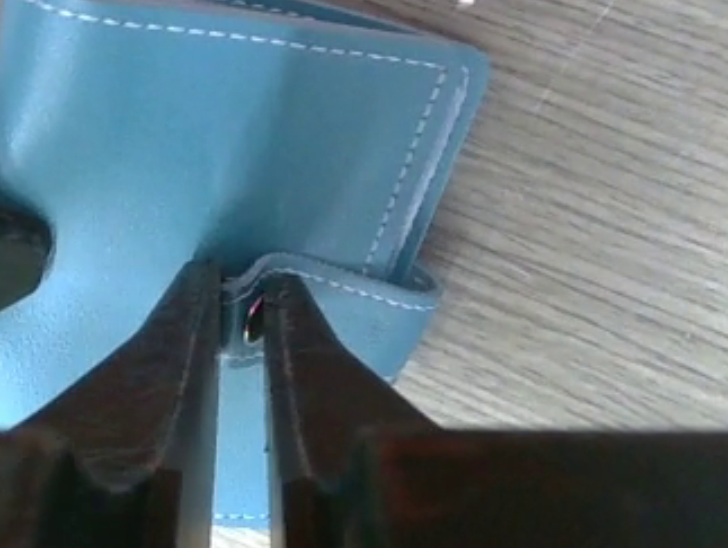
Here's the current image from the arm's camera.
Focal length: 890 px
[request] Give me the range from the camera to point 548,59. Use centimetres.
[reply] 15.1
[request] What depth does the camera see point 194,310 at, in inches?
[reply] 4.7
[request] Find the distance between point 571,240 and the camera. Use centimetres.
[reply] 16.2
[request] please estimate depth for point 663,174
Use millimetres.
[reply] 155
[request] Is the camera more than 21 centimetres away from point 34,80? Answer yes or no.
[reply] No
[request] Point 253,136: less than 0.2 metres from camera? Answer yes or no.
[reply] Yes
